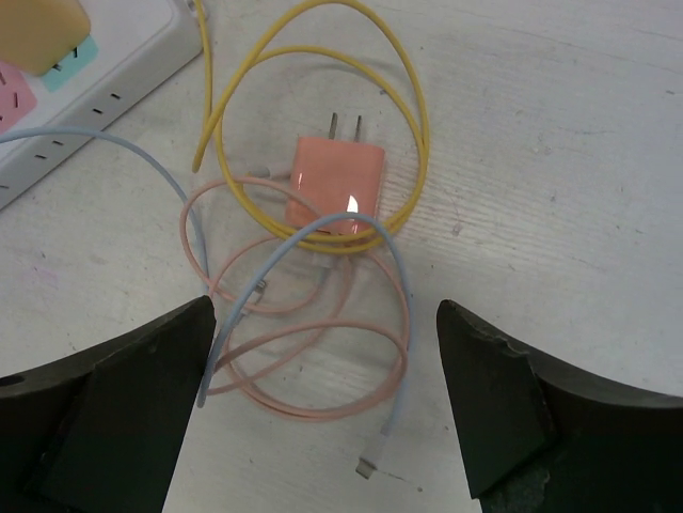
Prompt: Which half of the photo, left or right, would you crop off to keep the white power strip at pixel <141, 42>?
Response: right

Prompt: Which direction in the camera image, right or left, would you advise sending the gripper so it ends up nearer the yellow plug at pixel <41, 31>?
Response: left

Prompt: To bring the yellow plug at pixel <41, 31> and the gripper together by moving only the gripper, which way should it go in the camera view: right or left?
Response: left

